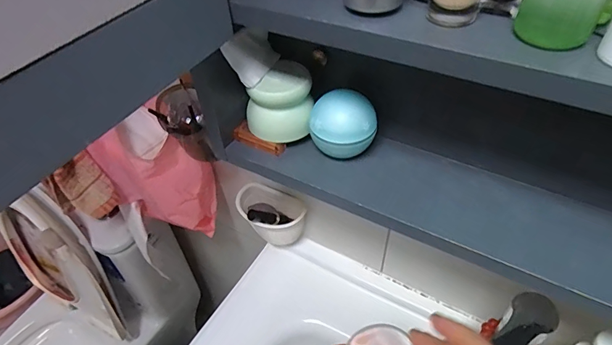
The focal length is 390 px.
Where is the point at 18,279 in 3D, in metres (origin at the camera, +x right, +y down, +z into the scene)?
(-1.177, 0.440, 1.597)

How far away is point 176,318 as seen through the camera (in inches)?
43.08

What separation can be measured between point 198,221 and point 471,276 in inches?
18.95

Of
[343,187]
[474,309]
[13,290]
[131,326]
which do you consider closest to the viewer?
[343,187]

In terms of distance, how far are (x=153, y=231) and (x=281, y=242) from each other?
0.40 m

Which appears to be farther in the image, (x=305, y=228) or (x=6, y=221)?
(x=6, y=221)

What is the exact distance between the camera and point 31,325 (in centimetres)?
111.8

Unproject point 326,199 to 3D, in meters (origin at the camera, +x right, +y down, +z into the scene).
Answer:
(0.021, 0.026, 0.386)

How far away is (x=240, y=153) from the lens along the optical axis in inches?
16.81

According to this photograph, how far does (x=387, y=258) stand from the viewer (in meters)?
0.66

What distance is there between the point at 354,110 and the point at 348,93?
0.02 meters

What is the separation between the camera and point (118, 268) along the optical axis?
932mm

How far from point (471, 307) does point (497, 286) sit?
2.08 inches

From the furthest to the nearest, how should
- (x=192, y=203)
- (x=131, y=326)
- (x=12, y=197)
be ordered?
1. (x=131, y=326)
2. (x=192, y=203)
3. (x=12, y=197)

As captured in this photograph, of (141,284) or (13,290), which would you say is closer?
(141,284)

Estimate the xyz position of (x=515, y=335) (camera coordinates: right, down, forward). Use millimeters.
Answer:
(216, 168, 397)

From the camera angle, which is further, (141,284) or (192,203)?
(141,284)

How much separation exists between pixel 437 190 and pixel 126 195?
559 mm

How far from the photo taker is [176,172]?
2.130 feet

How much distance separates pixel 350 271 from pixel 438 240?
0.34 meters

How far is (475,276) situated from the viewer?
619mm

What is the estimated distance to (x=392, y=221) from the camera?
1.182 feet

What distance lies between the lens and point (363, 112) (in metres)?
0.38
